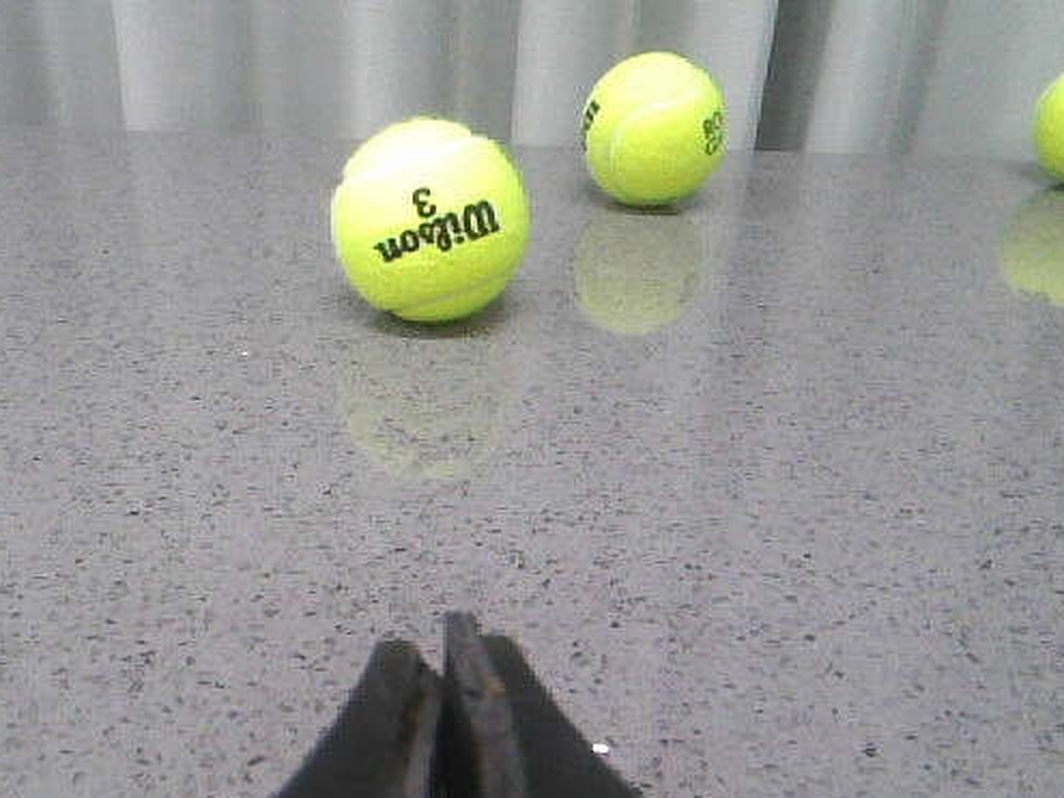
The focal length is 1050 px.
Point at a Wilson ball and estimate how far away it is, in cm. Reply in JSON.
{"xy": [430, 216], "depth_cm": 34.3}
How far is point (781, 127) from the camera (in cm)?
64.8
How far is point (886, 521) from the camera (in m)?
0.267
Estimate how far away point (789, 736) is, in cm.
20.0
